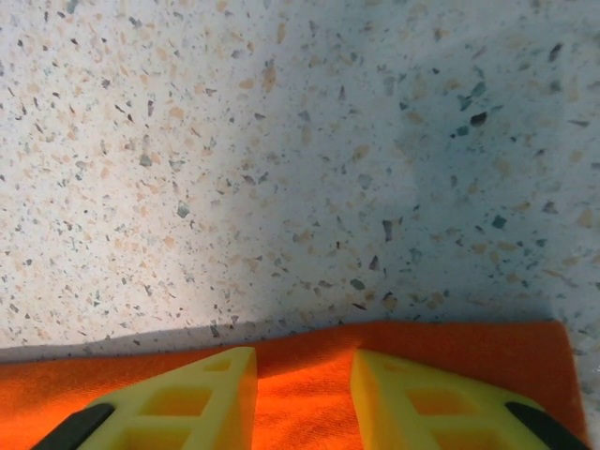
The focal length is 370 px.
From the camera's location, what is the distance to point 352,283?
87 millimetres

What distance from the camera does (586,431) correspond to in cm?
7.5

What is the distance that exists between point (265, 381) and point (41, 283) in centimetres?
9.6

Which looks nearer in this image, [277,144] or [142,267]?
[277,144]

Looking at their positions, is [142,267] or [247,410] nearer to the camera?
[247,410]

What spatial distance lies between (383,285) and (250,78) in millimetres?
56

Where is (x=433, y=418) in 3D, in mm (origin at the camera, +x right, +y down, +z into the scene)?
(21, 31, 59)

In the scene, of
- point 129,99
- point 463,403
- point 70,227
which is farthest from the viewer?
point 70,227

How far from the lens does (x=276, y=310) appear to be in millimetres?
97

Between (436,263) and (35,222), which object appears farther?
(35,222)

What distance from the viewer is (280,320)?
98 millimetres

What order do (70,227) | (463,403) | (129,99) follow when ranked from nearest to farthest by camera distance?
(463,403) < (129,99) < (70,227)

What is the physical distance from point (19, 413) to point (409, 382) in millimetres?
155

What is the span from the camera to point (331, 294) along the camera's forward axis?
9.0 centimetres

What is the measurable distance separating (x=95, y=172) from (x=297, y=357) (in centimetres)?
8.0

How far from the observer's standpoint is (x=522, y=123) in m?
0.065

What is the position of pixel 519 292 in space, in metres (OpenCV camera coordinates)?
(0.044, 0.013, 0.074)

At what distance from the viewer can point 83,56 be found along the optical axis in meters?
0.098

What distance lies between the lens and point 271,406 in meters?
0.105

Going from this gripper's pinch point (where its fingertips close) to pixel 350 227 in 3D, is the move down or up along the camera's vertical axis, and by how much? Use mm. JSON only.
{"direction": "up", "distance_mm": 35}

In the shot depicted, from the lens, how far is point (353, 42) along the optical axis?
0.236ft

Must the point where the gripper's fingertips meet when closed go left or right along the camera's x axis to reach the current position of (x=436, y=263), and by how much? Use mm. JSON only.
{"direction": "right", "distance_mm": 27}

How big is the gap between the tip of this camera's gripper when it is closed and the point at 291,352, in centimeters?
0.5

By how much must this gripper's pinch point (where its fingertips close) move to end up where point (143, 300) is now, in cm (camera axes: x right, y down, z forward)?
(-5.1, -1.2, 2.3)

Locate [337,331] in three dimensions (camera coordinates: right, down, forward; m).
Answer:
(0.009, 0.025, 0.091)

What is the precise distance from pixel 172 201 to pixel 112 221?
1.02 inches

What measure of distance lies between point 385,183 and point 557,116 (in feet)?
0.105
